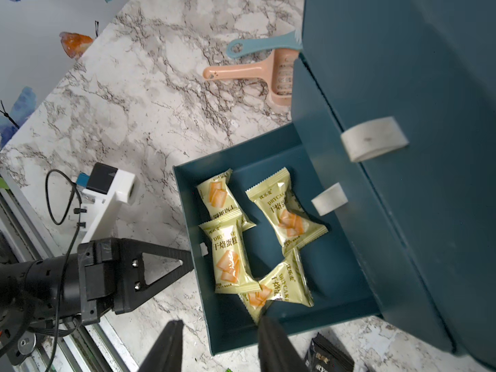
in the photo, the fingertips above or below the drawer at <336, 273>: below
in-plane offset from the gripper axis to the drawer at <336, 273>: right: 13.2 centimetres, down: 8.9 centimetres
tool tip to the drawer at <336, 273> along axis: 13.3 centimetres
